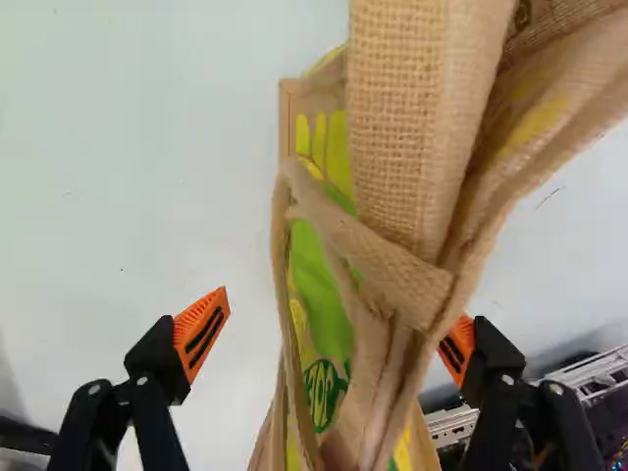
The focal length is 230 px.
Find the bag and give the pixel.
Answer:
[402, 128]

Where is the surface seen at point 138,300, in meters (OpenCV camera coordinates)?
(-0.335, 0.101, 0.421)

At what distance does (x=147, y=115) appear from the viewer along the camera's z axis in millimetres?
304

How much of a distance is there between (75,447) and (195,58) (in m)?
0.367

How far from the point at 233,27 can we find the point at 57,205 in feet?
1.225

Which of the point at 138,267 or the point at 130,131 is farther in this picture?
the point at 138,267

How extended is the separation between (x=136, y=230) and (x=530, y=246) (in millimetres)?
627

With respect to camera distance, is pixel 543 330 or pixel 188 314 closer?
pixel 188 314

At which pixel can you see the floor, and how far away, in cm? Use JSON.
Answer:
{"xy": [119, 148], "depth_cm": 32.0}

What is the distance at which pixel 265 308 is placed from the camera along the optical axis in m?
0.425

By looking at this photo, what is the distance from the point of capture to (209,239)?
1.222ft

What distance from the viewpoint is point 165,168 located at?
1.083 feet

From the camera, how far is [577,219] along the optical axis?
351mm

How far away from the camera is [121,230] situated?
0.367 metres

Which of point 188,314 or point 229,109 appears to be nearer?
point 188,314

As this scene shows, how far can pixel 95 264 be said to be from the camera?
392mm

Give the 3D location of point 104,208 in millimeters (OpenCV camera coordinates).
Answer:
(-336, -56, 353)

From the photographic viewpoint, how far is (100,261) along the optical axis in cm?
39.0

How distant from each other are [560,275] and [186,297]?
2.129ft
